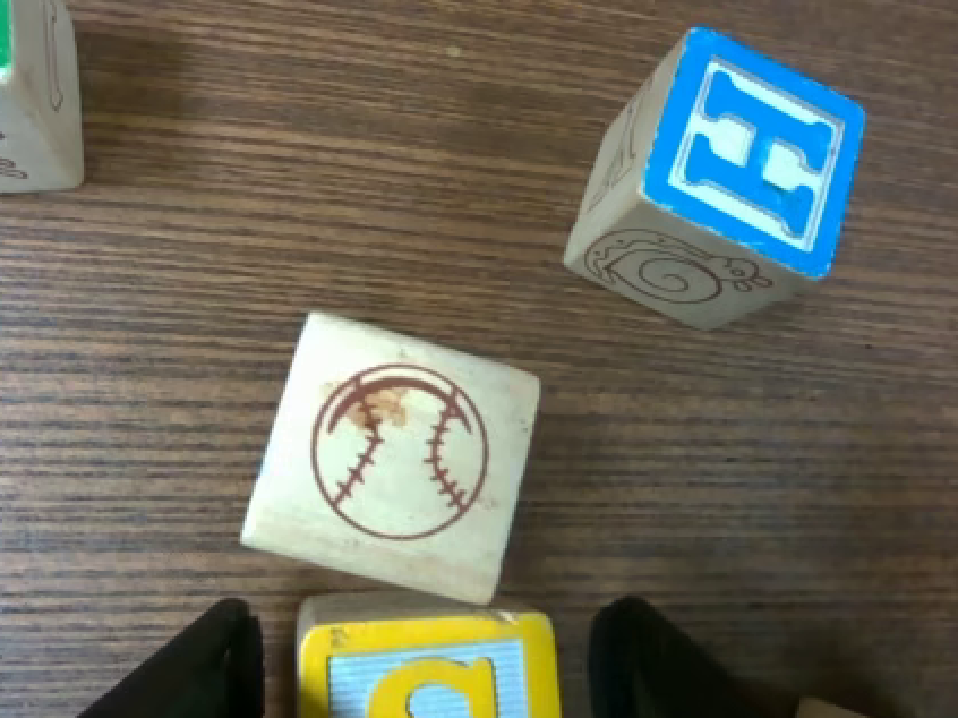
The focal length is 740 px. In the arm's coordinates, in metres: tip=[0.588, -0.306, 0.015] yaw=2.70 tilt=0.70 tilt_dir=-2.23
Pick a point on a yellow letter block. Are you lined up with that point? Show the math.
Yellow letter block: at (429, 671)
Spot straight below the gripper: (432, 637)
Gap right in the picture: about -0.004 m
Gap up in the picture: about -0.002 m
Picture right, in the arm's axes = (cos(yaw), sin(yaw)) = (cos(2.70), sin(2.70)) = (-0.904, 0.427)
Picture up, in the arm's axes = (-sin(yaw), cos(yaw)) = (-0.427, -0.904)
Move = gap right * picture right + gap up * picture up = -0.004 * (-0.904, 0.427) + (-0.002) * (-0.427, -0.904) = (0.004, 0.000) m
Goal = tip + move = (0.588, -0.306) + (0.004, 0.000) = (0.592, -0.306) m
Distance to move = sqrt(0.004^2 + 0.000^2) = 0.004 m
Lined up (within 0.02 m)? 0.004 < 0.02, so yes
